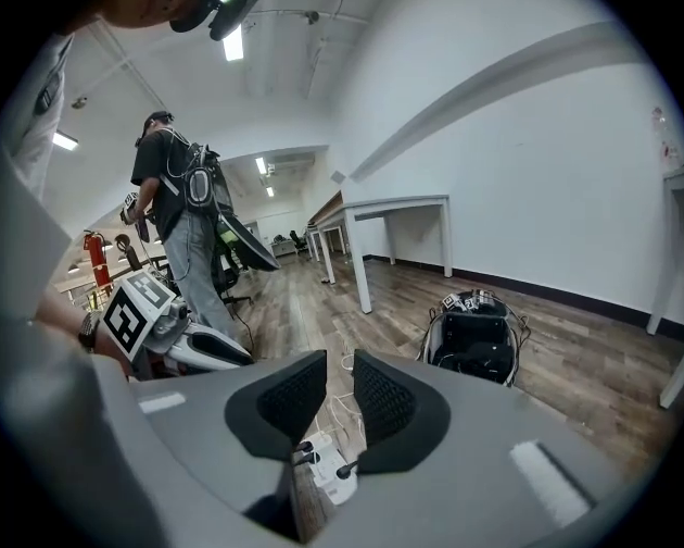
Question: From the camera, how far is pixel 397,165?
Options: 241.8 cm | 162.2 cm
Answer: 162.2 cm

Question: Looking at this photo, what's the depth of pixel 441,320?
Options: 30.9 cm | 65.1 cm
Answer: 65.1 cm

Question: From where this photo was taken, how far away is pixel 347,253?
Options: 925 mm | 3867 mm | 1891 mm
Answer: 3867 mm

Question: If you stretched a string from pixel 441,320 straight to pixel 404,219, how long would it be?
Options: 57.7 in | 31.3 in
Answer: 57.7 in

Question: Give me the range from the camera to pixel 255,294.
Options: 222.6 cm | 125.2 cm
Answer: 222.6 cm

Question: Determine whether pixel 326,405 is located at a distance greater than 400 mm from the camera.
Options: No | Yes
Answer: Yes

